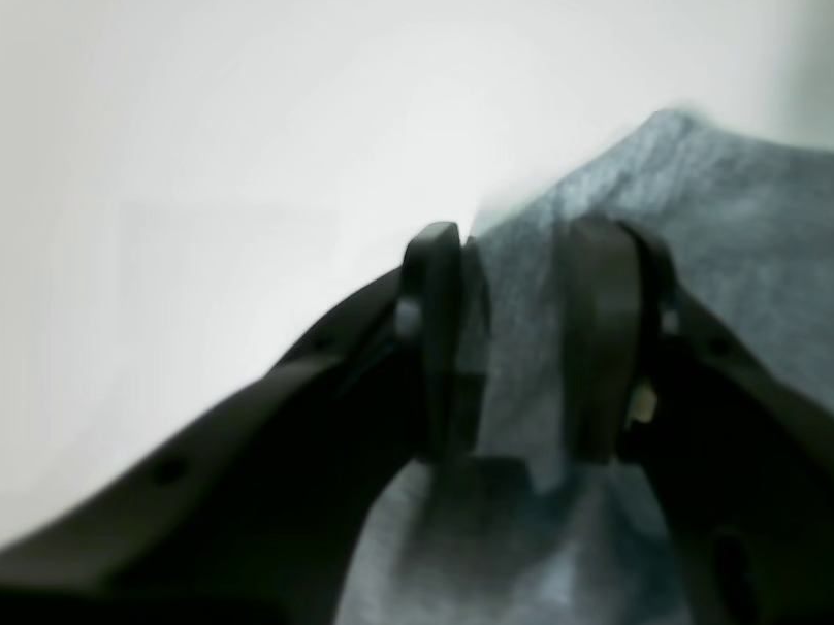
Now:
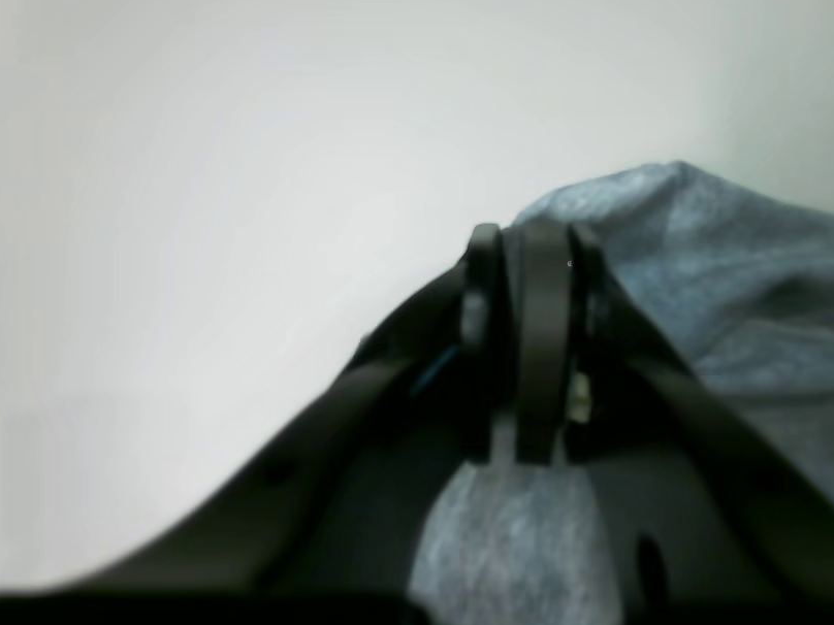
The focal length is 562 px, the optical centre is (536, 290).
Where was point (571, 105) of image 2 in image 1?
out of view
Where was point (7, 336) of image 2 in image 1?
[2, 282]
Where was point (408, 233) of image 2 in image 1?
[517, 182]
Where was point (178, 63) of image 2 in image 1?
out of view
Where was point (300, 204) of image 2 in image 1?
[362, 125]
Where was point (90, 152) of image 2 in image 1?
[81, 28]
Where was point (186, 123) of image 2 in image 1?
out of view
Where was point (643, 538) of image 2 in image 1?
on the gripper
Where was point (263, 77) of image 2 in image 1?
out of view
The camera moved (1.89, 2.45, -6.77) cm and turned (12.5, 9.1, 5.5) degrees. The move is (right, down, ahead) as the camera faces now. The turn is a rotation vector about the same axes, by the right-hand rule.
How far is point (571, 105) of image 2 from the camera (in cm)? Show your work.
Same point in image 1: out of view, so can't triangulate
Depth ≈ 20.5 cm
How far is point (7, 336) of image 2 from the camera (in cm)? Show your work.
Same point in image 1: (2, 282)
Lens distortion: too large to triangulate
Depth ≈ 18.1 cm
